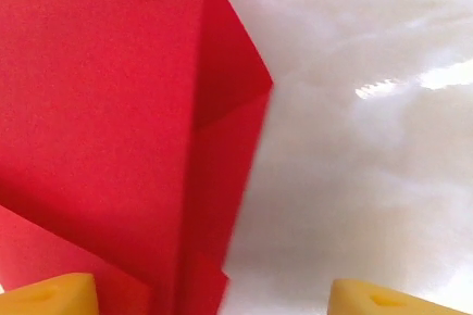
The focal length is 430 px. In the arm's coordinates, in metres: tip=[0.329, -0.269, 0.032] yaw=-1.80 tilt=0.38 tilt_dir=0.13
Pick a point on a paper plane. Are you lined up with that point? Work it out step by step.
Paper plane: pixel (65, 93)
Where the gripper would land: (222, 266)
Offset right in the picture ≈ -0.041 m
Offset up in the picture ≈ 0.044 m
Picture right, in the arm's axes = (cos(yaw), sin(yaw)) = (cos(-1.80), sin(-1.80)) = (-0.227, -0.974)
Picture up, in the arm's axes = (-sin(yaw), cos(yaw)) = (0.974, -0.227)
Move = offset right × picture right + offset up × picture up = -0.041 × (-0.227, -0.974) + 0.044 × (0.974, -0.227) = (0.052, 0.030) m
Target = tip + move = (0.329, -0.269) + (0.052, 0.030) = (0.381, -0.239) m
Distance to move = √(0.052² + 0.030²) = 0.060 m
Lined up (within 0.02 m)? 0.060 ≥ 0.02, so no
